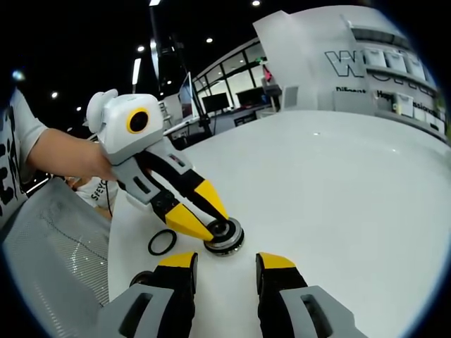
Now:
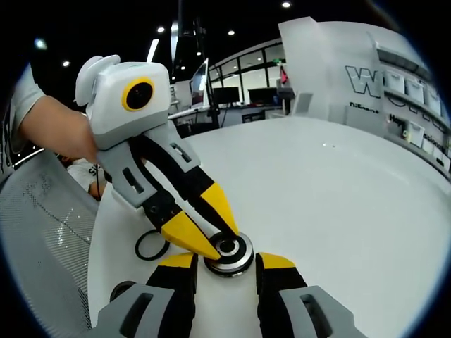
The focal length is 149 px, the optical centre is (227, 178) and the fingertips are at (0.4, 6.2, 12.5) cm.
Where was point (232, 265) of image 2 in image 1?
[226, 242]
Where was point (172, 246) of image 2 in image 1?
[178, 240]
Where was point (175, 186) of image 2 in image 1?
[175, 187]
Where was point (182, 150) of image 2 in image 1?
[177, 158]
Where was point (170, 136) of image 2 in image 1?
[167, 149]
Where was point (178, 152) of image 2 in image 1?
[175, 160]
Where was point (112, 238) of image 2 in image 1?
[127, 240]
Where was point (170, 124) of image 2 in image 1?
[165, 139]
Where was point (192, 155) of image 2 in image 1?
[185, 161]
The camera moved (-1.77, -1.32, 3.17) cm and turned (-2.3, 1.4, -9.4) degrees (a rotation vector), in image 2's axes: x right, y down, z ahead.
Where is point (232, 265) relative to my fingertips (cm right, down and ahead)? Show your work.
Match in image 1: (226, 242)
Lens distortion: too large to triangulate
Estimated depth ~ 10.0 cm
Right of the camera ~ 0.4 cm
Down from the camera ~ 6.5 cm
From the fingertips = (right, down, depth) - fingertips = (0.4, 6.5, 10.0) - (0.4, 6.2, 12.5) = (0.0, 0.3, -2.5) cm
Would the fingertips close on that exact spot? maybe
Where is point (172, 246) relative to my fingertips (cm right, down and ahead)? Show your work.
Match in image 1: (178, 240)
Lens distortion: too large to triangulate
Estimated depth ~ 14.0 cm
Right of the camera ~ -5.8 cm
Down from the camera ~ 7.3 cm
From the fingertips = (right, down, depth) - fingertips = (-5.8, 7.3, 14.0) - (0.4, 6.2, 12.5) = (-6.2, 1.1, 1.5) cm
Would the fingertips close on that exact spot? no
